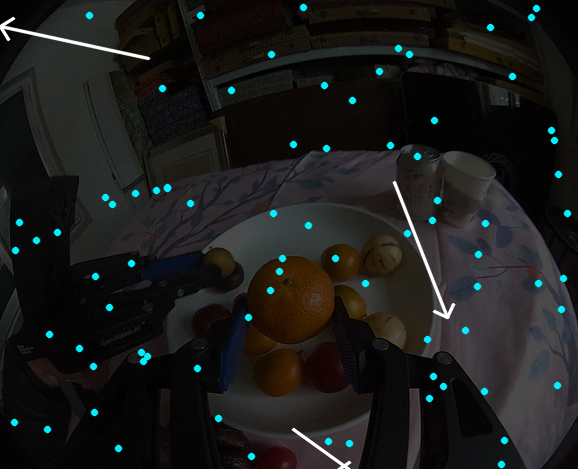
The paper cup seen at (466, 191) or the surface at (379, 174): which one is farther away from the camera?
That would be the surface at (379, 174).
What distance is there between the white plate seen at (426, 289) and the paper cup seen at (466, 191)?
The distance is about 14.0 centimetres.
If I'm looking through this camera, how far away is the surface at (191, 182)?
It's 54.5 centimetres away.
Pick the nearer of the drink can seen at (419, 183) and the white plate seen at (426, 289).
That would be the white plate.
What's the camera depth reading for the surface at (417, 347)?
The surface at (417, 347) sits about 13.0 centimetres away.
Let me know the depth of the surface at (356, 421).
10.2 centimetres from the camera.
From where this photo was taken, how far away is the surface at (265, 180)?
I'd say 42.9 centimetres.
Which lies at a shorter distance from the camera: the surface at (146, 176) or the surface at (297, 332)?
The surface at (297, 332) sits closer.
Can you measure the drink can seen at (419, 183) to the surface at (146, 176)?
161.3 centimetres or so.
